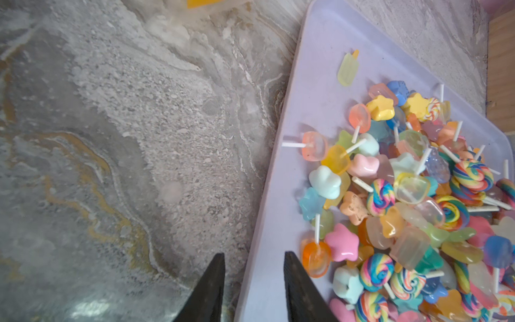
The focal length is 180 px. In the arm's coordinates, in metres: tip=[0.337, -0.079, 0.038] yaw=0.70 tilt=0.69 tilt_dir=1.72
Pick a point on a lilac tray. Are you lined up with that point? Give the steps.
Lilac tray: at (337, 31)
Where the gripper would land if lowered straight down: (240, 244)
Gap right in the image: about 0.088 m
Gap up in the image: about 0.163 m
Image right, in the arm's axes = (cos(yaw), sin(yaw)) = (cos(0.70), sin(0.70)) = (0.765, 0.644)
Image up, in the arm's axes = (-sin(yaw), cos(yaw)) = (-0.644, 0.765)
Move = gap right * image right + gap up * image up = 0.088 * (0.765, 0.644) + 0.163 * (-0.644, 0.765) = (-0.038, 0.181) m
Target = tip + move = (0.337, -0.079) + (-0.038, 0.181) = (0.299, 0.102) m
Length of the move = sqrt((-0.038)^2 + 0.181^2) = 0.185 m
Lined up (within 0.02 m)? 0.185 >= 0.02, so no
